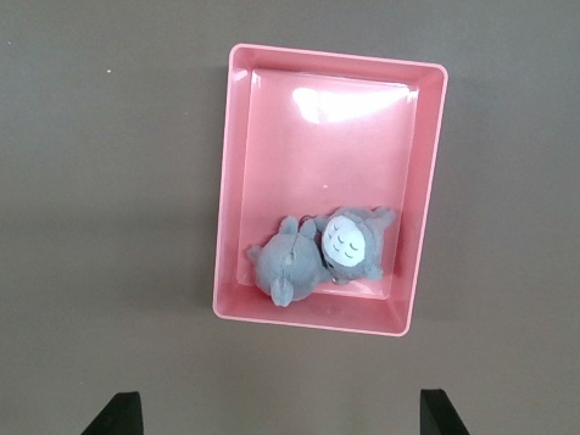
(1) Tell me the distance between the plush toy at <345, 243> and the pink bin at <226, 189>. Measure in cm. Just the number.
Solution: 15.9
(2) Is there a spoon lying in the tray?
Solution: No, there isn't
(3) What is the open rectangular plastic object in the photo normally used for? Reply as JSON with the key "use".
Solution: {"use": "holding or storing small items"}
(4) Tell me how far into the scene point <447, 290> sits, measured from the camera. Measure in cm. Just the number.
Solution: 65.6
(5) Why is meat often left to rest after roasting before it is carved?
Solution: Resting lets the juices settle back through the meat so it stays moist when cut.
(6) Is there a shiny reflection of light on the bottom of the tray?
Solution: Yes, there is
(7) Does the gap between the lens and point <420, 277> exceed 39 cm? Reply YES or NO.
Solution: YES
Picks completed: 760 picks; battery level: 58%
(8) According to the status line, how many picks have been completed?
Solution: 760 picks
